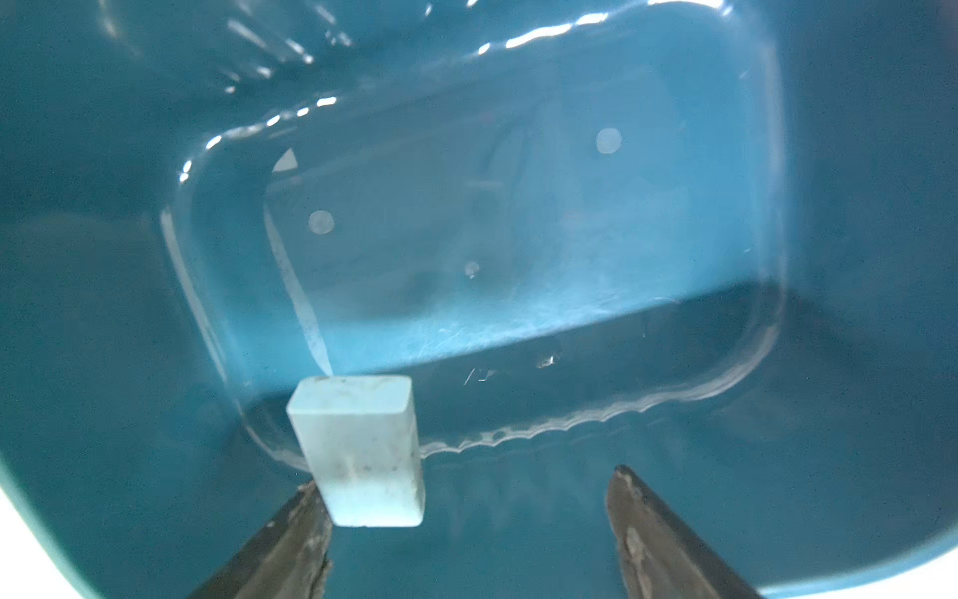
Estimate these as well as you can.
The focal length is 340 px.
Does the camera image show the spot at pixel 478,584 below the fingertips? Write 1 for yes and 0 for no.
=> 1
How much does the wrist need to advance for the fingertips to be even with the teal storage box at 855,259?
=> 3.3 cm
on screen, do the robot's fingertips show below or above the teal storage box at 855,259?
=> Below
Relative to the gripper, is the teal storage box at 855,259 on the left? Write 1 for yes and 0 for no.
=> 0
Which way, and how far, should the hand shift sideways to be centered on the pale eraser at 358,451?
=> Left: 2.7 cm
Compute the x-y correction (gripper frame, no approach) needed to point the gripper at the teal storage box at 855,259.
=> Right: 11.6 cm / up: 5.1 cm
